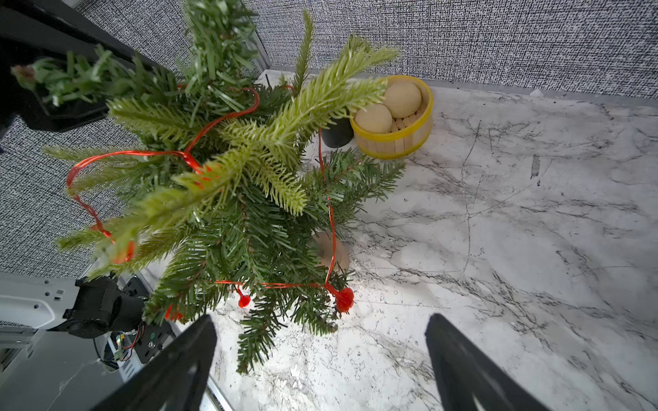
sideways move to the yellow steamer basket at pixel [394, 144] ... right: 13.9 centimetres
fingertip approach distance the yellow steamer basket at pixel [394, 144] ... 38.3 centimetres
